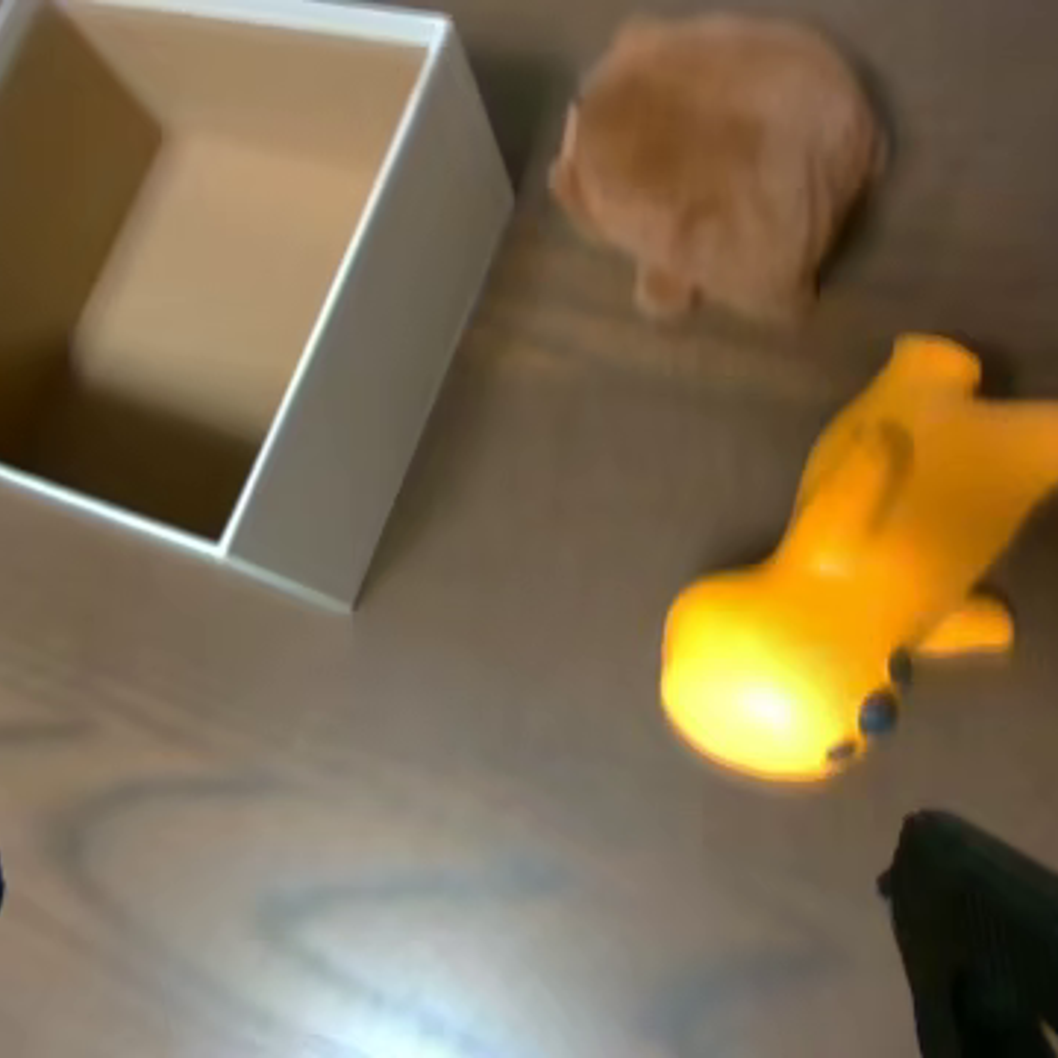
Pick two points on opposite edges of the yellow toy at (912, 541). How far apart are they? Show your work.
True size ≈ 13.4 cm
Opposite edges: (723, 763), (1032, 401)
Apparent size = √((1032 - 723)² + (763 - 401)²) = 476 px
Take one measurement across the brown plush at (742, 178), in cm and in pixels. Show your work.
True size ≈ 9.5 cm
Opposite edges: (580, 96), (839, 228)
Apparent size = √((839 - 580)² + (228 - 96)²) = 291 px
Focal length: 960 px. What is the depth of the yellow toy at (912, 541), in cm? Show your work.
Distance from the camera = focal length · true size / apparent size = 960 · 13.4 / 476 = 27.0 cm
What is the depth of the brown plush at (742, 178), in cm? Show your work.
Distance from the camera = focal length · true size / apparent size = 960 · 9.5 / 291 = 31.3 cm
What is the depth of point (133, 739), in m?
0.378
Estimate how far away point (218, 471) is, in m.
0.396
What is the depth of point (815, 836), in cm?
30.2
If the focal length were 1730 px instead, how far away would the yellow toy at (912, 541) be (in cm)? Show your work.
Distance from the camera = focal length · true size / apparent size = 1730 · 13.4 / 476 = 48.7 cm
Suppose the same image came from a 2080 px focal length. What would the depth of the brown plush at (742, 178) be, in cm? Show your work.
Distance from the camera = focal length · true size / apparent size = 2080 · 9.5 / 291 = 67.9 cm
